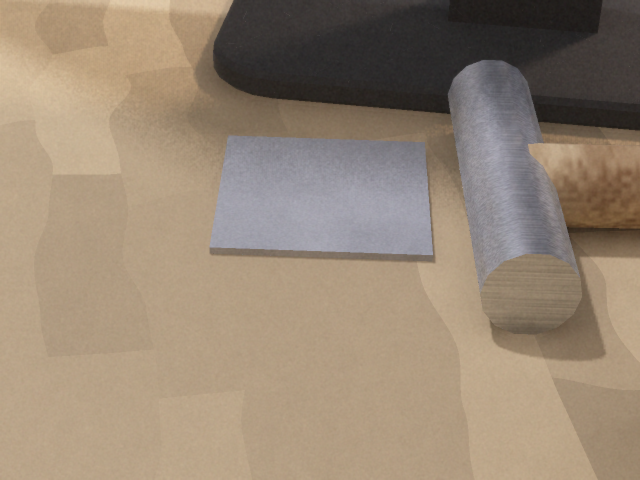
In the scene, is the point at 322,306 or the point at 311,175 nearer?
the point at 322,306

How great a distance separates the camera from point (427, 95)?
457 millimetres

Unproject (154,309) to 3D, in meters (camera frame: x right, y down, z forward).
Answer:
(-0.045, 0.019, 0.367)

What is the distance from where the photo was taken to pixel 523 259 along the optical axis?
0.348 meters

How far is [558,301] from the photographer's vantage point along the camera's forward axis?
0.356 m

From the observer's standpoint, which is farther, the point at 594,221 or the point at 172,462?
the point at 594,221

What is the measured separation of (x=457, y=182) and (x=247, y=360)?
4.30 inches

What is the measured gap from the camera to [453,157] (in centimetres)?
43.8

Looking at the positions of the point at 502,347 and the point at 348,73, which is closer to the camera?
the point at 502,347

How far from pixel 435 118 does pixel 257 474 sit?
181 mm

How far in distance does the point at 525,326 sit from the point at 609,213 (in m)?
0.052

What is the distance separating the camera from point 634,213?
0.391m

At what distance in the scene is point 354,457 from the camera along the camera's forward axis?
32.1cm

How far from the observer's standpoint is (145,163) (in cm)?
43.0

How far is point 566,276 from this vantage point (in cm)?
35.1

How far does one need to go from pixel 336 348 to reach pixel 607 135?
0.148 meters

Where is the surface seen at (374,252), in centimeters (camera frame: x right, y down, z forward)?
(1.6, 0.4, 38.8)
